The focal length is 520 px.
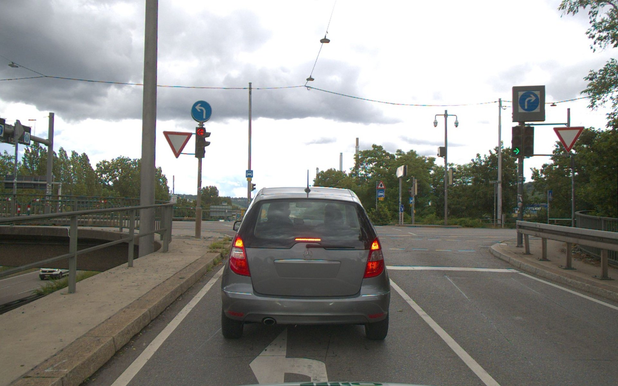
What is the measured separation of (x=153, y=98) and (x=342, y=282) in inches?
317

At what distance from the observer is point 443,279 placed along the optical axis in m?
9.64

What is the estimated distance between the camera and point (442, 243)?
1756 centimetres

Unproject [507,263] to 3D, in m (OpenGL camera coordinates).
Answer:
(4.59, -1.67, -12.32)

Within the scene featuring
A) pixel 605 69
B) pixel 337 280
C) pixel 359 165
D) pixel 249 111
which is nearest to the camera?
pixel 337 280

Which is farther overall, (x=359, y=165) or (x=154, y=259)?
(x=359, y=165)

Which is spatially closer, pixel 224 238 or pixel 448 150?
pixel 224 238

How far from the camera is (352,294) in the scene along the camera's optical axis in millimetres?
4973

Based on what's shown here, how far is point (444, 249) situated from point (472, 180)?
135 ft

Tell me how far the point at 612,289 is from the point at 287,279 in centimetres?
587

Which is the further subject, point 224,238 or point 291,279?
point 224,238

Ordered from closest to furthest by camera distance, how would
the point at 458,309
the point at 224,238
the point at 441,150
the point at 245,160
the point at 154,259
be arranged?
the point at 458,309 < the point at 154,259 < the point at 224,238 < the point at 441,150 < the point at 245,160

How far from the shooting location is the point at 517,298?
312 inches

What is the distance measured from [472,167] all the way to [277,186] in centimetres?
4854

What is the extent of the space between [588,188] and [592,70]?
5.20 meters

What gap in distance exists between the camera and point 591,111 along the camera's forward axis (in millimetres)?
20060

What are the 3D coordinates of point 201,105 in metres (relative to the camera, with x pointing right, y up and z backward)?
(-3.29, 2.36, -15.25)

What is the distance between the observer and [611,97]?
20.7 m

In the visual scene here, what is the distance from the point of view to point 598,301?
783 centimetres

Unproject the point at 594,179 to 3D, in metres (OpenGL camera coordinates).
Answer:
(8.74, 0.29, -16.19)

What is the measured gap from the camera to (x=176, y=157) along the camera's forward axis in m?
14.7

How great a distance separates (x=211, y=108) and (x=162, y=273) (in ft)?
25.5

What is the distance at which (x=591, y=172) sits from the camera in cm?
1587
